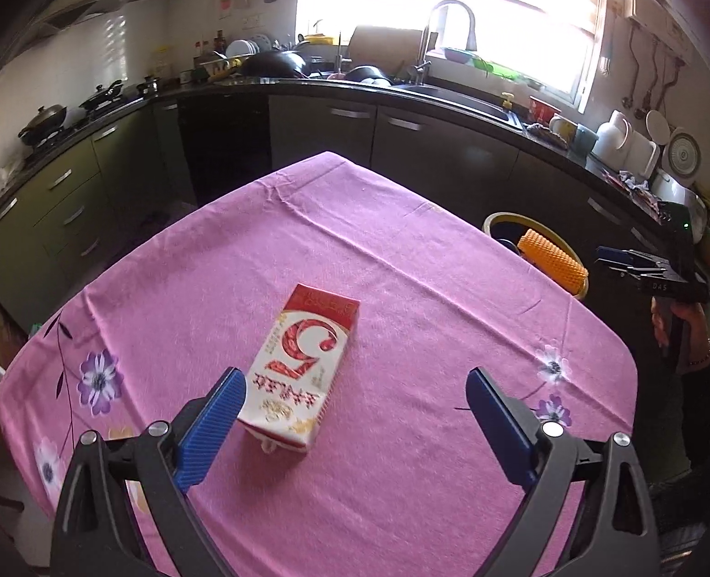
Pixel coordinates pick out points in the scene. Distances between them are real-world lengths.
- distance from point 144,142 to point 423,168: 1.432m
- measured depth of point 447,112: 0.601m
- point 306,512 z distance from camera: 0.138m
